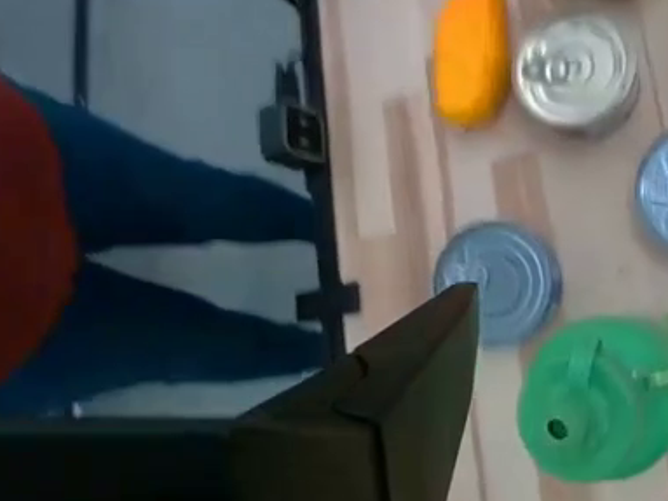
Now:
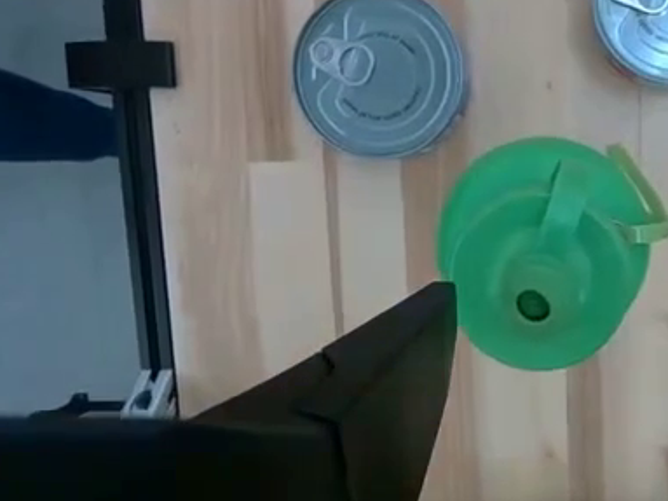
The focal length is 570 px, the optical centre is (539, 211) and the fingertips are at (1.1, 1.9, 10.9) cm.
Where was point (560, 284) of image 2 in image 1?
[573, 414]
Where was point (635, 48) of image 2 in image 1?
out of view
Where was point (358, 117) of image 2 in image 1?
[481, 317]
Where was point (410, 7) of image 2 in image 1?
[509, 232]
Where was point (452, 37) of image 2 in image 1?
[539, 248]
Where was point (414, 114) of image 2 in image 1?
[520, 308]
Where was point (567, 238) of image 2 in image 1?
[583, 384]
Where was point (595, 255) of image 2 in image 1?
[610, 396]
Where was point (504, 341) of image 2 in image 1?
[561, 464]
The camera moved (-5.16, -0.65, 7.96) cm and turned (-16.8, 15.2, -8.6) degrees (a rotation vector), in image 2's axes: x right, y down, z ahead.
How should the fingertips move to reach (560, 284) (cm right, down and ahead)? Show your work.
Same point in image 1: (573, 414)
Lens distortion: small
With the camera's turn undone = (573, 414) rotated by (16.8, -15.2, 8.6) degrees = (404, 233)
Shift in x = 404 - 560 = -156 px
Pixels from centre = 404 - 539 = -135 px
Depth = (focal length · move right - pixels from centre · move ahead) / shift = (570 · (-5.16) - (-135) · 7.96) / (-156) = (-2941.2 - (-1074.6)) / (-156) = -1866.6 / (-156) = 12.0 cm
Right of the camera = (x - centre x) · depth / focal length = (560 - 539) · 12.0 / 570 = 0.4 cm
Down from the camera = (y - centre y) · depth / focal length = (284 - 211) · 12.0 / 570 = 1.5 cm
Offset = (right, down, depth) - fingertips = (0.4, 1.5, 12.0) - (1.1, 1.9, 10.9) = (-0.7, -0.4, 1.1) cm
Between the fingers? maybe
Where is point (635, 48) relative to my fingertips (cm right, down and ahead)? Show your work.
Same point in image 1: out of view, so can't triangulate
Estimated depth ≈ 28.4 cm
Right of the camera = (x - centre x) · depth / focal length = (635 - 539) · 28.4 / 570 = 4.8 cm
Down from the camera = (y - centre y) · depth / focal length = (48 - 211) · 28.4 / 570 = -8.1 cm
Offset = (right, down, depth) - fingertips = (4.8, -8.1, 28.4) - (1.1, 1.9, 10.9) = (3.7, -10.0, 17.5) cm
Between the fingers? no
